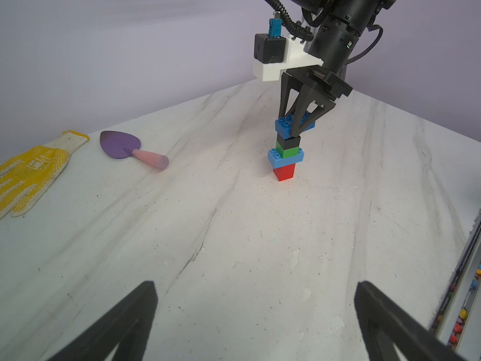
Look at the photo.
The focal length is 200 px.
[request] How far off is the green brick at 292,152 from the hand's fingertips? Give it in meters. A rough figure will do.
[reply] I estimate 0.30m.
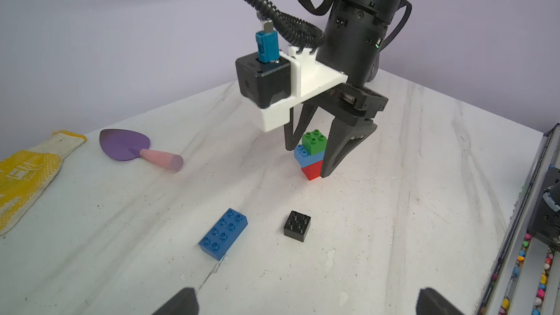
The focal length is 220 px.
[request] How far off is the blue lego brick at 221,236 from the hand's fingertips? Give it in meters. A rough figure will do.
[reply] I estimate 0.25m.
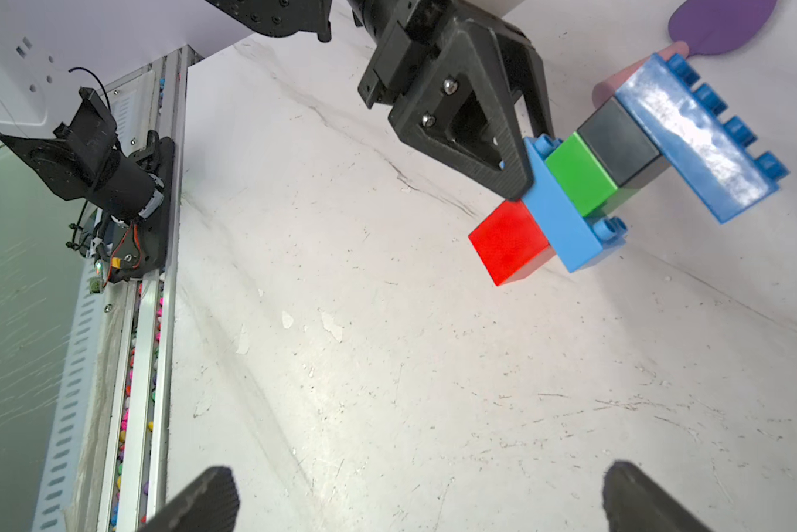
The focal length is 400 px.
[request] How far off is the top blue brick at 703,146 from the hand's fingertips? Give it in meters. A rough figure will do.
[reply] I estimate 0.15m.
